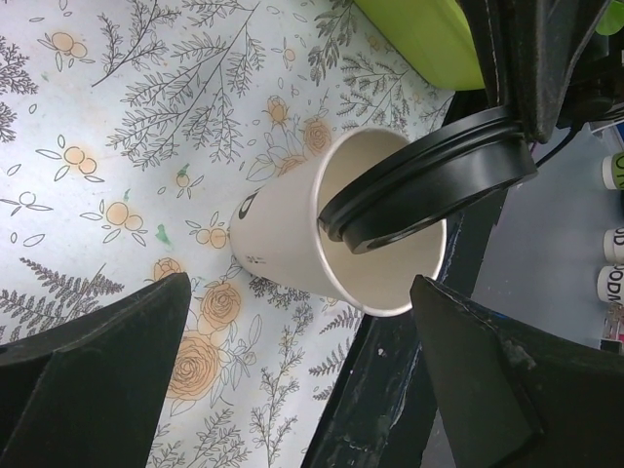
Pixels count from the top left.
how much do we shift the wrist sideways to center the fingers on the black lid at pixel column 478, row 155
Probably 5.7 centimeters to the right.

Is the gripper lined up with the coffee cup at pixel column 278, row 241 to within 3 centimeters? Yes or no?
Yes

What depth would a depth sensor at the camera report for the coffee cup at pixel column 278, row 241?
I'd say 18.2 centimeters.

